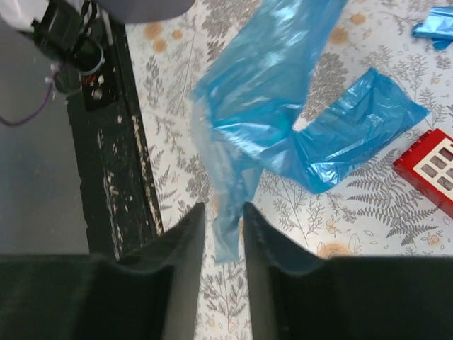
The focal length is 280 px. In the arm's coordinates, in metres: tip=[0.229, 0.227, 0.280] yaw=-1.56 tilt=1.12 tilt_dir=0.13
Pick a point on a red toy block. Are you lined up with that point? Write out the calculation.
Red toy block: pixel (425, 166)
Spot straight below the gripper: (273, 227)
Gap right in the image: about 0.191 m
Gap up in the image: about 0.070 m
Image right, in the arm's axes = (cos(yaw), sin(yaw)) = (cos(-1.56), sin(-1.56)) = (0.011, -1.000)
Image up, in the arm's axes = (-sin(yaw), cos(yaw)) = (1.000, 0.011)
Move = gap right * image right + gap up * image up = 0.191 * (0.011, -1.000) + 0.070 * (1.000, 0.011) = (0.072, -0.190) m
Target = tip + move = (0.229, 0.227) + (0.072, -0.190) = (0.301, 0.037) m
Length of the move = sqrt(0.072^2 + (-0.190)^2) = 0.203 m
Lined up (within 0.02 m)? 0.203 >= 0.02, so no
